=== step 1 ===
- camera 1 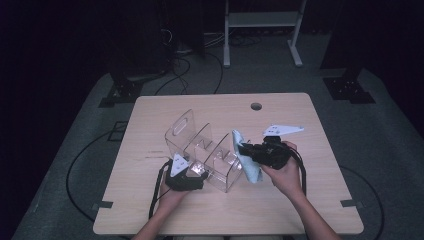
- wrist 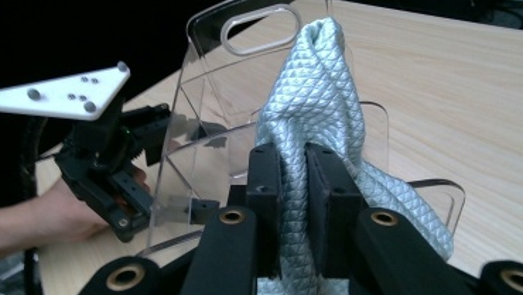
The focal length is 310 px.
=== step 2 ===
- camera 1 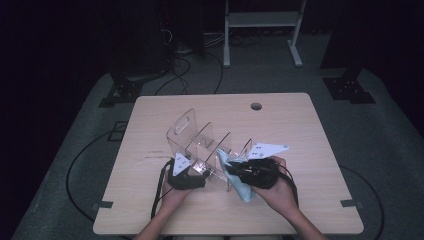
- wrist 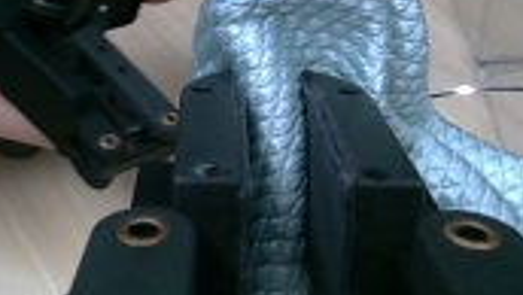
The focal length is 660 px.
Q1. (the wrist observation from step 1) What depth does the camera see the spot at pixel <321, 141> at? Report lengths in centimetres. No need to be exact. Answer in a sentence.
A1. The estimated depth of the spot at pixel <321, 141> from the camera is 10 cm.

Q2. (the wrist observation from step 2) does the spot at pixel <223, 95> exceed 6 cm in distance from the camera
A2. Yes

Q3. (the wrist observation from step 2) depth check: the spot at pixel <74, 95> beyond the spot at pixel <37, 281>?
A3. No

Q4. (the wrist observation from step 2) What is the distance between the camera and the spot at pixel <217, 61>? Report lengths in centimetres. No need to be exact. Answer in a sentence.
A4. The depth of the spot at pixel <217, 61> is 10 cm.

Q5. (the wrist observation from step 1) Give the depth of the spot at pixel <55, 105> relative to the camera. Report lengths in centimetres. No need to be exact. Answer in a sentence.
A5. The estimated depth of the spot at pixel <55, 105> from the camera is 19 cm.

